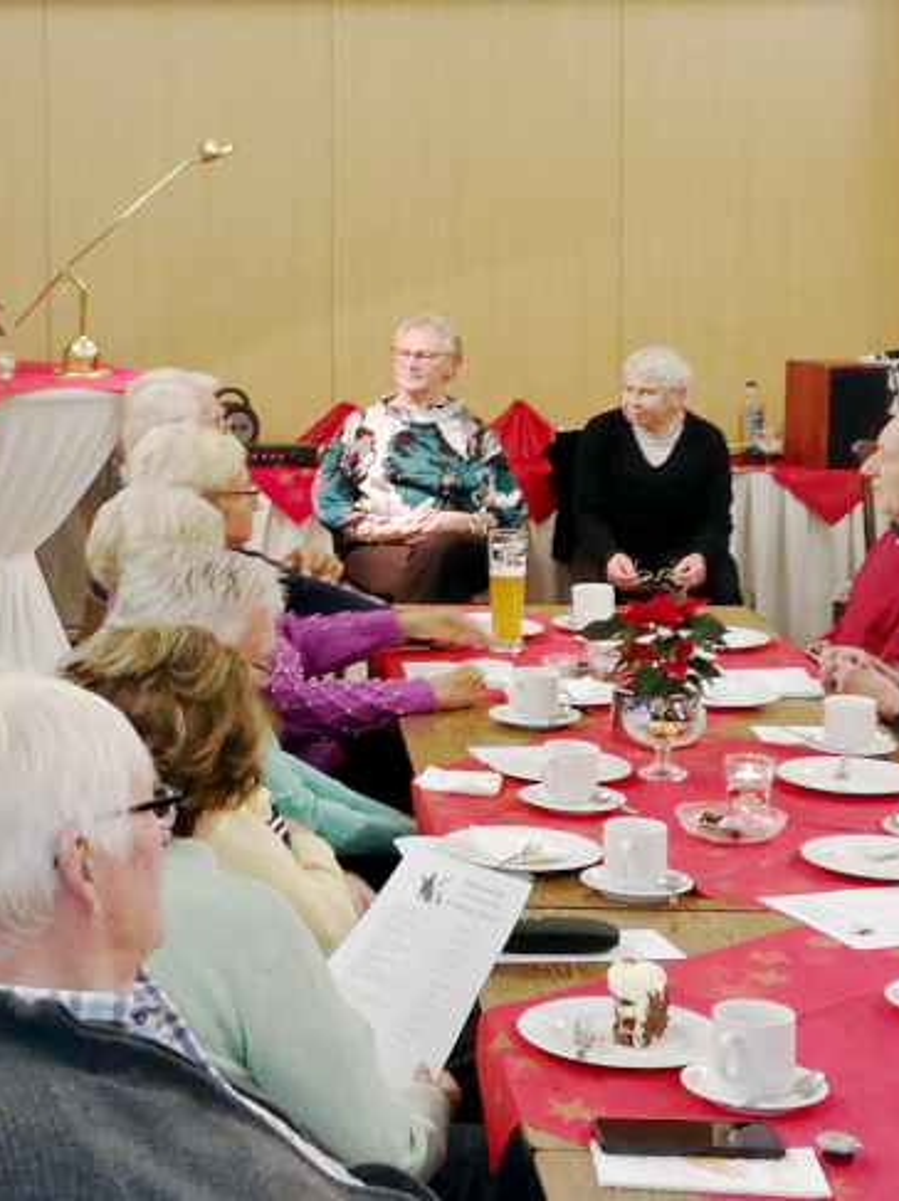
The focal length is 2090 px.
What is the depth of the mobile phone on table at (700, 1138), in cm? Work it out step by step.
Endpoints: (593, 1135), (781, 1141)
Actual span ≈ 15.6 cm
Apparent span = √((781 − 593)² + (1141 − 1135)²) = 188 px
Distance = focal length × actual span ÷ apparent span = 2090 × 15.6 ÷ 188 = 173.4 cm
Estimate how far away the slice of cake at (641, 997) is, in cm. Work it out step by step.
Endpoints: (634, 958), (634, 1047)
Actual span ≈ 8.3 cm
Apparent span = 1047 − 958 = 89 px
Distance = focal length × actual span ÷ apparent span = 2090 × 8.3 ÷ 89 = 194.9 cm
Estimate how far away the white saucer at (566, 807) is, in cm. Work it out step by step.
Endpoints: (518, 796), (625, 804)
Actual span ≈ 14.6 cm
Apparent span = √((625 − 518)² + (804 − 796)²) = 107 px
Distance = focal length × actual span ÷ apparent span = 2090 × 14.6 ÷ 107 = 285.2 cm
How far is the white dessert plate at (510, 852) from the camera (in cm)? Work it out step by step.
Endpoints: (438, 843), (602, 854)
Actual span ≈ 20.3 cm
Apparent span = √((602 − 438)² + (854 − 843)²) = 164 px
Distance = focal length × actual span ÷ apparent span = 2090 × 20.3 ÷ 164 = 258.7 cm
